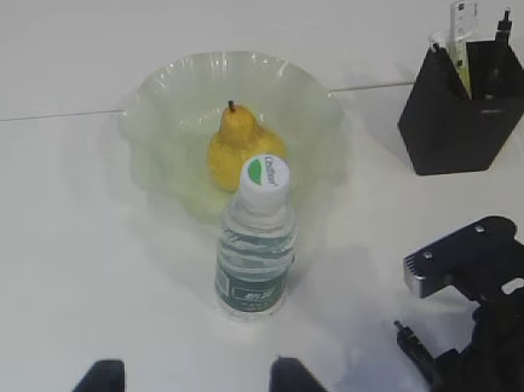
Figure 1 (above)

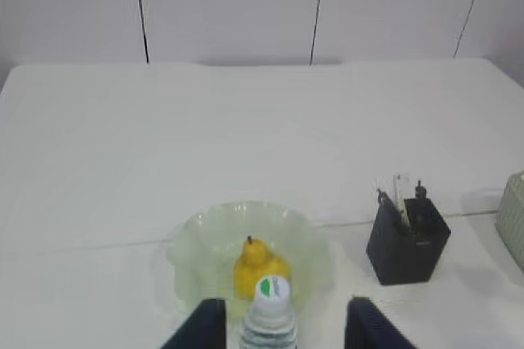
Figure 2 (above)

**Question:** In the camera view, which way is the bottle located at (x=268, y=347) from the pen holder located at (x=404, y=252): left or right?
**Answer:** left

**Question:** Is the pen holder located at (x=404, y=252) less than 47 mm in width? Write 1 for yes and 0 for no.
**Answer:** 0

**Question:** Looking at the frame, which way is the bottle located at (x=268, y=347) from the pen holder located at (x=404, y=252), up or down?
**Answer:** down

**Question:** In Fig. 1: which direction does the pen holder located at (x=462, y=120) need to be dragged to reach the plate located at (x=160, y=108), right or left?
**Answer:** left

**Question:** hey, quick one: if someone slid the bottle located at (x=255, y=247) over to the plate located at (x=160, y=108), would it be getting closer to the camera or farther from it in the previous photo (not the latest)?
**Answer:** farther

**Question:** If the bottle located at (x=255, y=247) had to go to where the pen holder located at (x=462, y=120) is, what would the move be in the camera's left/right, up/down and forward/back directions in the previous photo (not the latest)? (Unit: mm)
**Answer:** 196 right, 112 up, 115 forward

